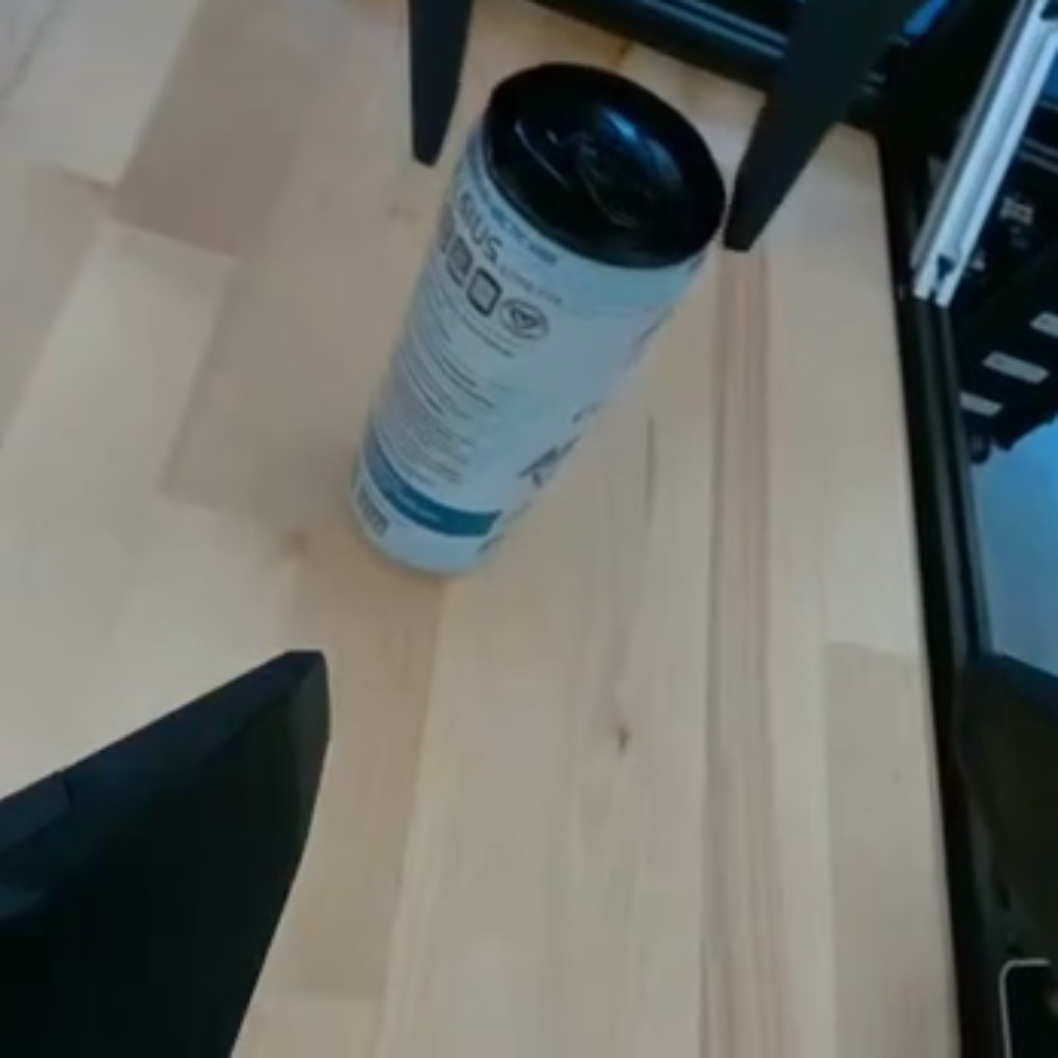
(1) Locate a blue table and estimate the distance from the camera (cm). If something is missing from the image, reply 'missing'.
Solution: missing
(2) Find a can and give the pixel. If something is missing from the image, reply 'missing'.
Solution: 535,312
